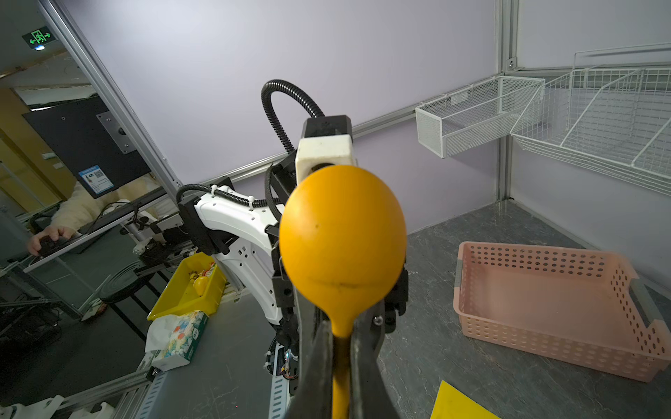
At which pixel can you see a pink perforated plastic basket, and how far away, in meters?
(544, 308), 0.510 meters

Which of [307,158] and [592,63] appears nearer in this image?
[307,158]

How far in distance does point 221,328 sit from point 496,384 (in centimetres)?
73.9

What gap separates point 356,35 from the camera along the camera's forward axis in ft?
2.037

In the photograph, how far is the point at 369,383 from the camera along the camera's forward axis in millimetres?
63

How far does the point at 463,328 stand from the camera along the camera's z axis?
50.1 centimetres

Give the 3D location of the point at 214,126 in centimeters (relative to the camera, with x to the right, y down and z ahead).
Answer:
(-35.4, -20.0, 66.5)

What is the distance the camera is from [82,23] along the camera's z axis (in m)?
0.535

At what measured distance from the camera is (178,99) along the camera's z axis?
0.626 m

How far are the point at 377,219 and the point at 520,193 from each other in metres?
0.955

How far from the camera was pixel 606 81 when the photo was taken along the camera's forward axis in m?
0.467

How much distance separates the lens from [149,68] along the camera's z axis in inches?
23.17

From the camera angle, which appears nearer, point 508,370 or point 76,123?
point 508,370

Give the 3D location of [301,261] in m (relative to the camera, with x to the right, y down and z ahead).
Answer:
(-0.011, 0.017, 0.070)

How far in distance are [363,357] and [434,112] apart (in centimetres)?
75.0

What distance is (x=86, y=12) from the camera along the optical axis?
0.528 m

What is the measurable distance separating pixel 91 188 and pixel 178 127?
30.5 centimetres

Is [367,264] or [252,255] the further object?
[252,255]
